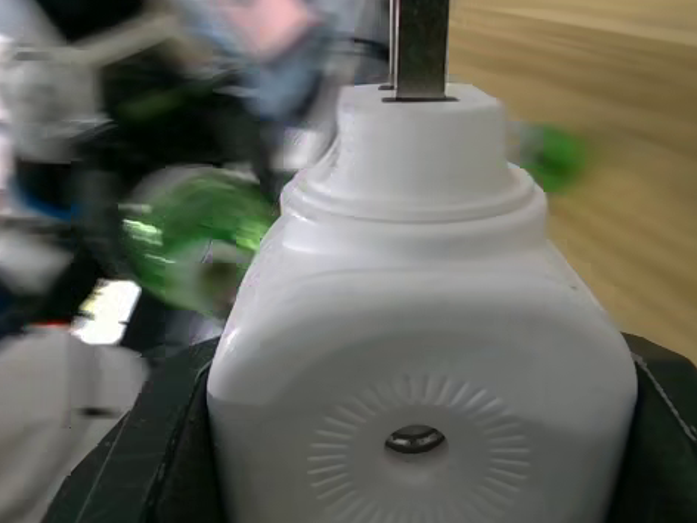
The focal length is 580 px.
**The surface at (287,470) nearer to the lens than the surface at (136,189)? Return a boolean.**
true

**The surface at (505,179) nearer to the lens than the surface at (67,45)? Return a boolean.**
true

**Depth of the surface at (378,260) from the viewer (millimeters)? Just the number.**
70

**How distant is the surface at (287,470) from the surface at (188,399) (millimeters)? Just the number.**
16

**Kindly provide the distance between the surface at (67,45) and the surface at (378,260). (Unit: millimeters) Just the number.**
183

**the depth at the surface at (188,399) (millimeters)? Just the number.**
75

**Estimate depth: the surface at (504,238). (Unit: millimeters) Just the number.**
72

